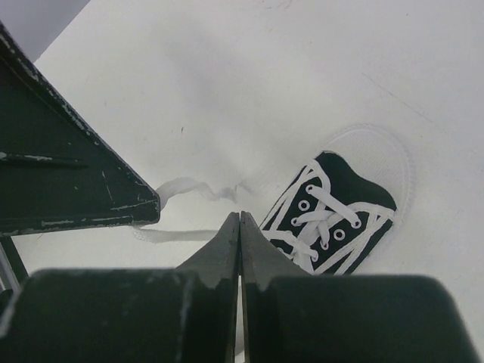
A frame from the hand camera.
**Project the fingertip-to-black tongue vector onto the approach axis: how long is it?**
6.6 cm

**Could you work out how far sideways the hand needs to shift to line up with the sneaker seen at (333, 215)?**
Right 7.1 cm

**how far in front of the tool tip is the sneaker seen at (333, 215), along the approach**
4.5 cm

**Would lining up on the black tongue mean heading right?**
Yes

